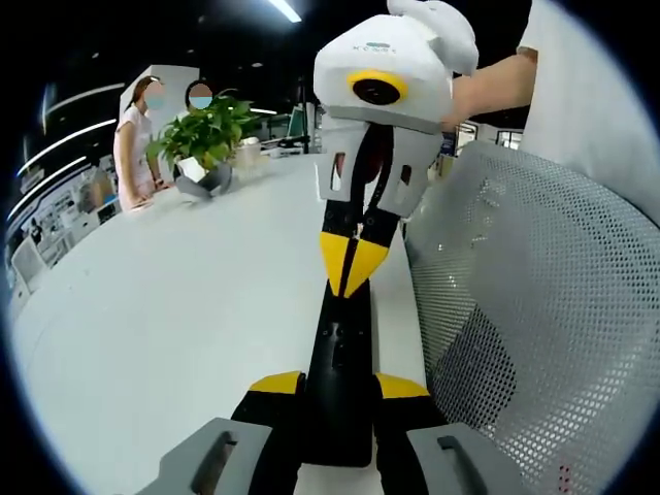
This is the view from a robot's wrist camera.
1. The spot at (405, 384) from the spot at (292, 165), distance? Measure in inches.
37.5 in
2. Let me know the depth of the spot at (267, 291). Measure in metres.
0.195 m
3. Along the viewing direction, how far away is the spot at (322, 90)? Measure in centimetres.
9.0 cm
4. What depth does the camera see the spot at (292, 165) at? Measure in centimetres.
86.4 cm
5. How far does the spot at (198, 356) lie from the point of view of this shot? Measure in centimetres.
13.0 cm
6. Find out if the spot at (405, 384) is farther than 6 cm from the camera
Yes
